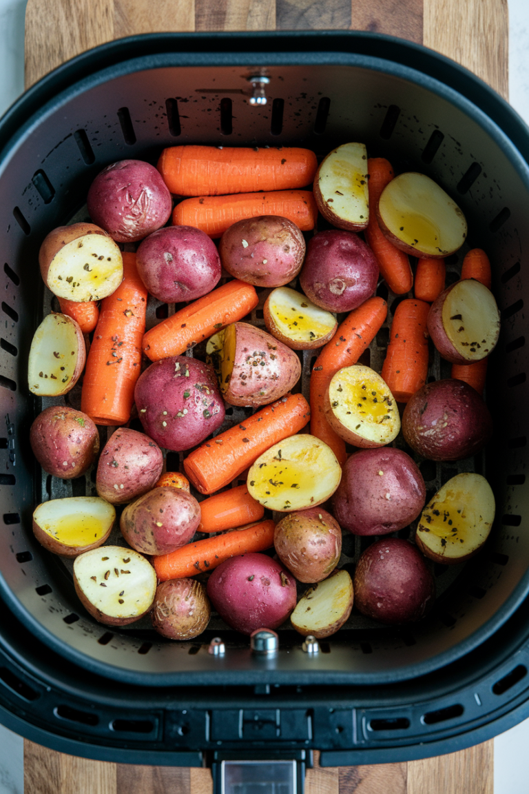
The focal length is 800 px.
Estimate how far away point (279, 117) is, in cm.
40.7
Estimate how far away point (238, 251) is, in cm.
41.0
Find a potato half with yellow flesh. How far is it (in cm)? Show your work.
Location: (294, 474)
Edge pixels: (248, 489), (337, 460)
Span in the image = √((337 − 248)² + (489 − 460)²) = 94 px
Physical span ≈ 4.8 cm
Distance = focal length × physical span ÷ span in the image = 800 × 4.8 ÷ 94 = 40.9 cm
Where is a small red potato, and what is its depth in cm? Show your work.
Location: (446, 421)
Edge pixels: (402, 421), (492, 421)
Span in the image = 492 − 402 = 90 px
Physical span ≈ 4.5 cm
Distance = focal length × physical span ÷ span in the image = 800 × 4.5 ÷ 90 = 40.0 cm
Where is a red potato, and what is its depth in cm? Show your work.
Location: (179, 402)
Edge pixels: (167, 358), (190, 448)
Span in the image = √((190 − 167)² + (448 − 358)²) = 93 px
Physical span ≈ 4.7 cm
Distance = focal length × physical span ÷ span in the image = 800 × 4.7 ÷ 93 = 40.4 cm
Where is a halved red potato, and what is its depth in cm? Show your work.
Location: (457, 519)
Edge pixels: (433, 560), (482, 476)
Span in the image = √((482 − 433)² + (560 − 476)²) = 97 px
Physical span ≈ 4.9 cm
Distance = focal length × physical span ÷ span in the image = 800 × 4.9 ÷ 97 = 40.4 cm
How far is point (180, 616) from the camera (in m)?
0.391
